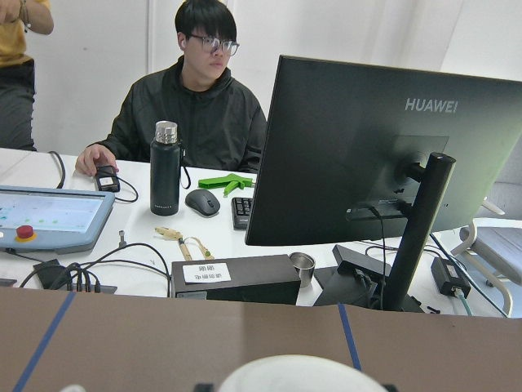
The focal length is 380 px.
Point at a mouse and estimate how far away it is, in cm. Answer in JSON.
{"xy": [201, 200], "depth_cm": 97.8}
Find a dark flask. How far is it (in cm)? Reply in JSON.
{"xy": [165, 146], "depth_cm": 86.5}
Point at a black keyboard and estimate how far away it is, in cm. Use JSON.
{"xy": [241, 204], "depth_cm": 100.5}
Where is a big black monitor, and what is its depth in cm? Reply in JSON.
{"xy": [356, 130], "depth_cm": 57.8}
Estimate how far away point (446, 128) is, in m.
0.630
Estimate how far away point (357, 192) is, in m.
0.646
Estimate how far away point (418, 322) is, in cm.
58.1
